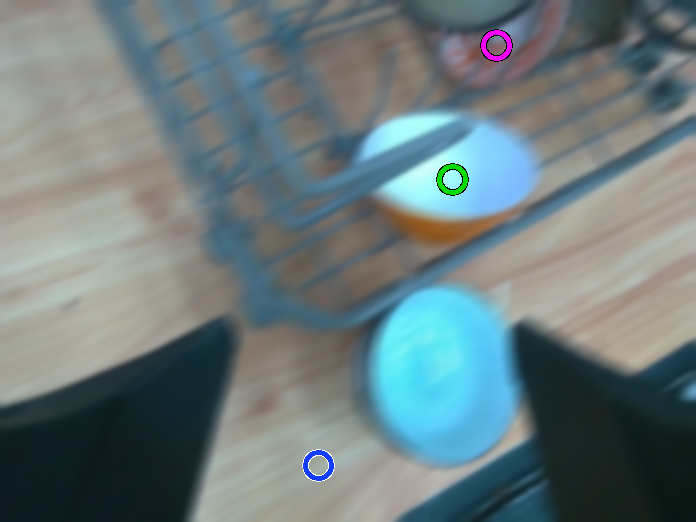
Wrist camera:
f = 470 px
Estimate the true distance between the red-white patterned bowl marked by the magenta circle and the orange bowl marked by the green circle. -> ~5.9 in
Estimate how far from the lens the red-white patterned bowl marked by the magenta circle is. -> Estimated at 15.2 in.
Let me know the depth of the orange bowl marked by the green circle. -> About 12.6 in.
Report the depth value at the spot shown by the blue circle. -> About 13.2 in.
